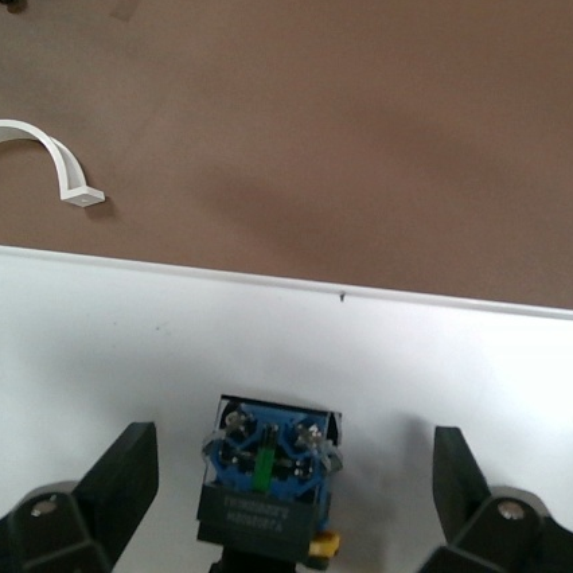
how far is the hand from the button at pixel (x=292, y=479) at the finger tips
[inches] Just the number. 0.8
